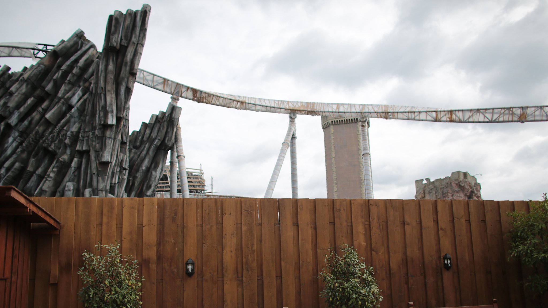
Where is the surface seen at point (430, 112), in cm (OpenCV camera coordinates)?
(1086, -287, 2877)

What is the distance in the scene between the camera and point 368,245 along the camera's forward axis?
27.9ft

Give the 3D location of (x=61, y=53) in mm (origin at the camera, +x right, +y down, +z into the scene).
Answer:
(-10484, -4988, 20469)

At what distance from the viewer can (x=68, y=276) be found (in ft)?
24.6

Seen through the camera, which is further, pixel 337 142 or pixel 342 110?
pixel 337 142

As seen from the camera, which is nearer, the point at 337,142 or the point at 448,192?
the point at 448,192

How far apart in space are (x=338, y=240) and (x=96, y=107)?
46.4 feet

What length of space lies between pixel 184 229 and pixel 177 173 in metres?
58.2

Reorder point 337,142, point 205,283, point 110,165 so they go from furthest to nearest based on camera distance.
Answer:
point 337,142 > point 110,165 > point 205,283

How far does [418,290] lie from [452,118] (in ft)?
73.8

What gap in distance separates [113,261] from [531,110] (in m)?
27.7

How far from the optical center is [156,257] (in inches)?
309

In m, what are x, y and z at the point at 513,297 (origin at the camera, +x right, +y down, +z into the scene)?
(5.08, 3.06, 8.81)

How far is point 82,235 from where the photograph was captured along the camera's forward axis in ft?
25.2

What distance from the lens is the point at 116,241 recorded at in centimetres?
777

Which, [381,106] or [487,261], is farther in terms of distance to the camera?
[381,106]

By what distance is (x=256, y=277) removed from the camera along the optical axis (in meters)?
8.05

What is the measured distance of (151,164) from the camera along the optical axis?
24.3 m

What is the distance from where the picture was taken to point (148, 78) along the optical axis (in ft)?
89.0

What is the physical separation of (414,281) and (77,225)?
670 centimetres

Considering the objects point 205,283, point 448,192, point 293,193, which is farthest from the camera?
point 448,192

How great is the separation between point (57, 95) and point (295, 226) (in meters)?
16.3

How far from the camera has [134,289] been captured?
7195mm
